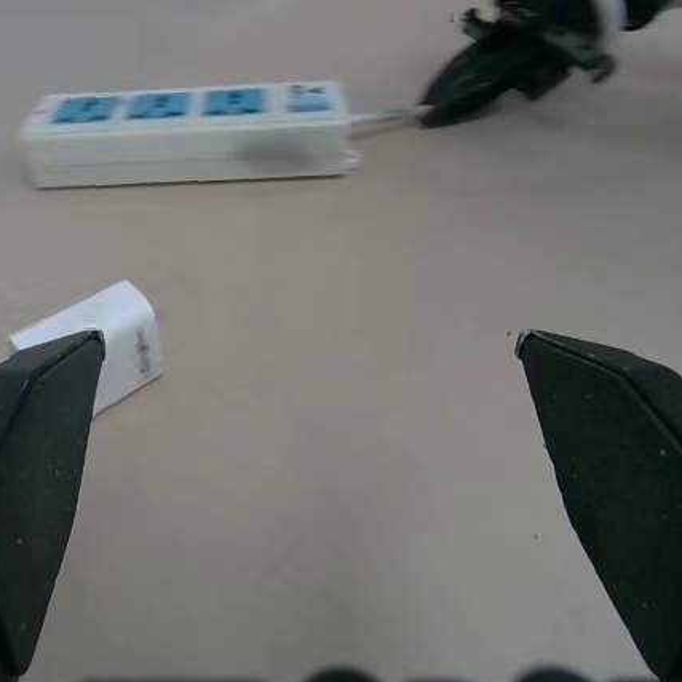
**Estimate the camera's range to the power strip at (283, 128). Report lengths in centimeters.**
I'd estimate 30.8 cm.

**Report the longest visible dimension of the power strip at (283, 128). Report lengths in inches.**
6.4 in or so.

